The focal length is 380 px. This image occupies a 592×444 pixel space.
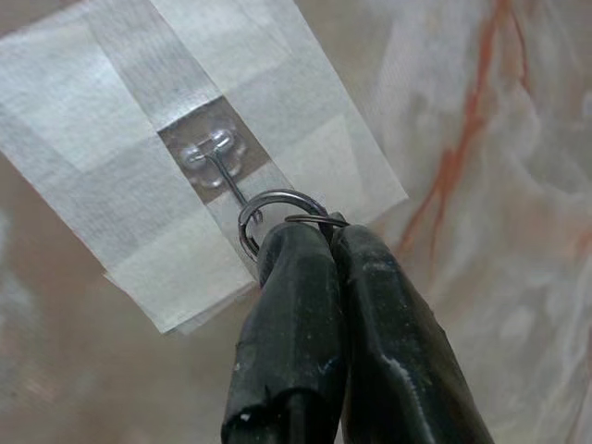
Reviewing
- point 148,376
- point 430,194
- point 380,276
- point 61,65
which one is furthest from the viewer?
point 430,194

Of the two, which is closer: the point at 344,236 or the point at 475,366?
the point at 344,236

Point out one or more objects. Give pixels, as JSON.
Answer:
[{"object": "wire hook", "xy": [227, 177]}, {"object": "metal key ring", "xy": [273, 217]}]

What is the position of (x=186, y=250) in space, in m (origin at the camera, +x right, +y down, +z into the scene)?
(-0.033, 0.010, 0.114)

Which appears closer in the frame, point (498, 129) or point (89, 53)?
point (89, 53)

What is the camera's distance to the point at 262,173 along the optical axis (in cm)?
11.6

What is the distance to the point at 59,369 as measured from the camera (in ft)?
0.360

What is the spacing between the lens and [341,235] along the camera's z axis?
0.101 metres

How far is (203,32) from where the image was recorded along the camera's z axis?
102 millimetres

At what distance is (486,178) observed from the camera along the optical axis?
15.8cm

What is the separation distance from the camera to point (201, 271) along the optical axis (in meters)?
0.118

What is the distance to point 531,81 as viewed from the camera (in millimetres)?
154

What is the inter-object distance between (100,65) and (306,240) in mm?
70

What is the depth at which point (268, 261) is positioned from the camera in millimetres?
101

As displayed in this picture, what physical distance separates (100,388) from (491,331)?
7.03 inches

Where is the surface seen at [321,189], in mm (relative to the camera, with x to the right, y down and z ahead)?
(9, -10, 125)

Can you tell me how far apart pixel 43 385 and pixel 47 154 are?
68 millimetres

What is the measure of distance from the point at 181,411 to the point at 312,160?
9.7 centimetres
